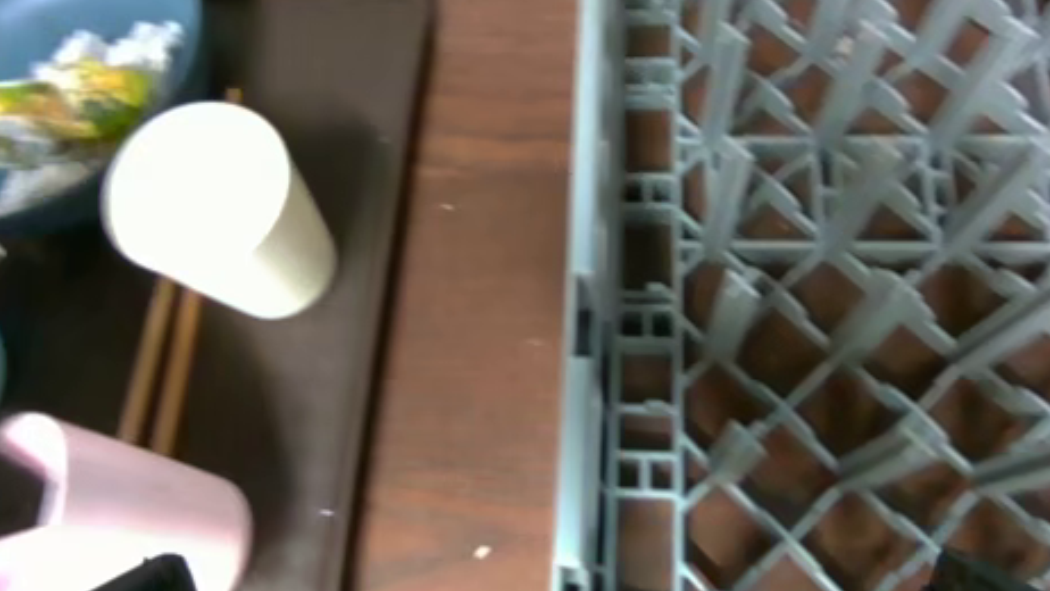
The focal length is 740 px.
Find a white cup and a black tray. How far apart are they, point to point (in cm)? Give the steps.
White cup: pixel (212, 214), depth ~ 29.0 cm
Black tray: pixel (317, 19), depth ~ 41.8 cm
Offset across the image ~ 13.5 cm
Depth offset = 41.8 - 29.0 = 12.8 cm
Distance = sqrt(offset across the image**2 + depth offset**2) = sqrt(13.5**2 + 12.8**2) = 18.6 cm
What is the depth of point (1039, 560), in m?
0.29
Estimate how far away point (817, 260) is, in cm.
33.1
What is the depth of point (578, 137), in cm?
26.5
